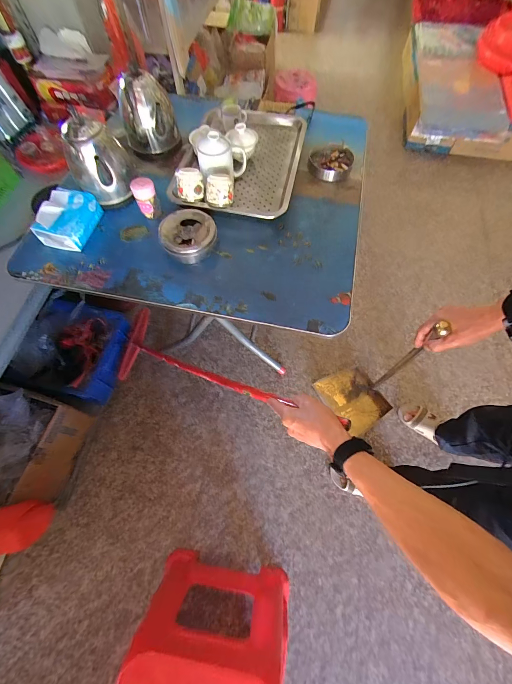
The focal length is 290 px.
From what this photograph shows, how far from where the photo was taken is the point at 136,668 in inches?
21.54

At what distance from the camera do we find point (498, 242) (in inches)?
62.50

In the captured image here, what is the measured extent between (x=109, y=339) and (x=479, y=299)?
1.695 m

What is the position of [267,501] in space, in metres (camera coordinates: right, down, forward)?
(0.043, 0.594, 1.085)

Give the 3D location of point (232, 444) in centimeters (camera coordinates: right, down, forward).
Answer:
(-9.2, 40.6, 115.4)

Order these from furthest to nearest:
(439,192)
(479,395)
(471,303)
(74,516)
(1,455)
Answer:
1. (439,192)
2. (471,303)
3. (479,395)
4. (74,516)
5. (1,455)

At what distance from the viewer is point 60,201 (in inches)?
26.03

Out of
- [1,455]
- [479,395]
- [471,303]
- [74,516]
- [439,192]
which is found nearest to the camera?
[1,455]

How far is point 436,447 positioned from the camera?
3.762 feet

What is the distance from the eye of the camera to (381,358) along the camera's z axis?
1.311 meters

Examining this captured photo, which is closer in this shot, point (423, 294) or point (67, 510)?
point (67, 510)

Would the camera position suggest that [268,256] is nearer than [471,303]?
Yes

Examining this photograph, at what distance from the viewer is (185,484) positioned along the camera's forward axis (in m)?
1.101

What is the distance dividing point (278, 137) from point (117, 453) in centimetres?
121.8

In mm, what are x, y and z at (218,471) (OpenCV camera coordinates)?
(-146, 498, 1121)

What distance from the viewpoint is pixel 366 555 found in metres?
0.977

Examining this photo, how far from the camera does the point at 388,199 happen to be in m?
1.677

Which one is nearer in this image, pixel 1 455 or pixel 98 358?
pixel 1 455

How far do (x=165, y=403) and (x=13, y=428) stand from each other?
0.493 m

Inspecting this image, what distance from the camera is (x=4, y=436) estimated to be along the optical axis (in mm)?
894

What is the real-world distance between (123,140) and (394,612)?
1652 mm

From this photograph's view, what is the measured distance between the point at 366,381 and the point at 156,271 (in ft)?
3.264

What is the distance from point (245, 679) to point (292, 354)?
0.984m
